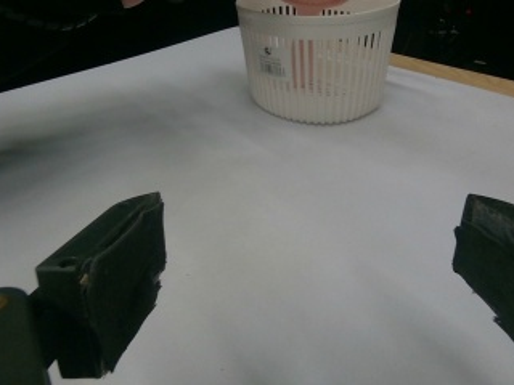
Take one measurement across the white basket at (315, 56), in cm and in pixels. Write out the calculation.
Physical span ≈ 13.5 cm
Edge pixels: (246, 61), (387, 61)
Span in the image = 387 − 246 = 141 px
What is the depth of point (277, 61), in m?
0.316
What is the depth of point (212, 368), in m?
0.168
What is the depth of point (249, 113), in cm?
37.5
